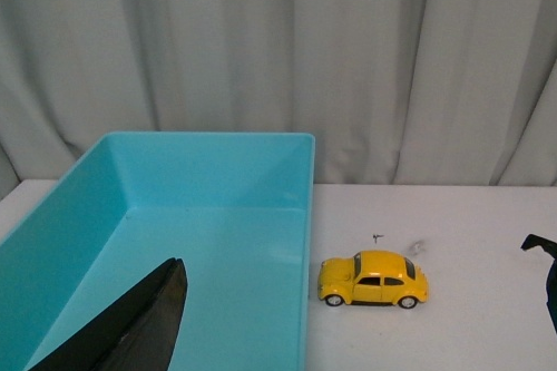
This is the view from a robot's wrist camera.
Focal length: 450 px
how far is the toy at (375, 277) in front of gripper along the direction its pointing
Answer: About 229 millimetres
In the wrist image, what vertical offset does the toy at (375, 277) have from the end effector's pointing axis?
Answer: Down: 225 millimetres
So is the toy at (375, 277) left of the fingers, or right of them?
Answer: Right
